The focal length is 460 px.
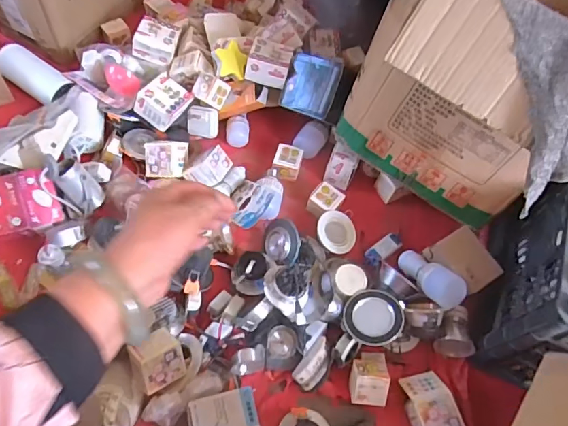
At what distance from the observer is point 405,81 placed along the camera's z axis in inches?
29.10

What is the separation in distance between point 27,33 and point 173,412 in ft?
2.929

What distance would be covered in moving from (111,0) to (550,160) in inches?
39.18

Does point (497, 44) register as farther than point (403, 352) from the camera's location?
No

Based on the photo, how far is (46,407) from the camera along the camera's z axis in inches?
10.48

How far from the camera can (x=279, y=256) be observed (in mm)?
858

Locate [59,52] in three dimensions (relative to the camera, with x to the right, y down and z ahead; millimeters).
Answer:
(-505, -360, 1029)

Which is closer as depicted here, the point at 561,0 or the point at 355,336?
the point at 355,336

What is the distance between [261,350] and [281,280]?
0.130 meters

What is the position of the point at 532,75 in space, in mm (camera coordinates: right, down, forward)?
(311, -173, 590)

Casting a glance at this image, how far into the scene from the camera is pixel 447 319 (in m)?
0.815

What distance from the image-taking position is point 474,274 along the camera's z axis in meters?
0.814

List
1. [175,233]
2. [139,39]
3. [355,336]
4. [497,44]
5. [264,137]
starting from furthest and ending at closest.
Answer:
[264,137], [139,39], [355,336], [497,44], [175,233]

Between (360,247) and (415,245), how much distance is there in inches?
4.61

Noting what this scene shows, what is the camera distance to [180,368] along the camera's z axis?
716 mm

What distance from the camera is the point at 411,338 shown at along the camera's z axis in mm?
841

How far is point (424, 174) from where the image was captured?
0.814 meters

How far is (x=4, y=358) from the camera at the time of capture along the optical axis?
25.5 cm

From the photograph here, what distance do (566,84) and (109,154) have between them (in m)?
0.769

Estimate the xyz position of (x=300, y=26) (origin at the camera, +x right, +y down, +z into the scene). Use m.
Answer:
(0.036, -0.418, 1.041)

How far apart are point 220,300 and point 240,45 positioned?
1.760ft

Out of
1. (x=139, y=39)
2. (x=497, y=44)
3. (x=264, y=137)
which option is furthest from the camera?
(x=264, y=137)

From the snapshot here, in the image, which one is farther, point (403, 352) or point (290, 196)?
point (290, 196)
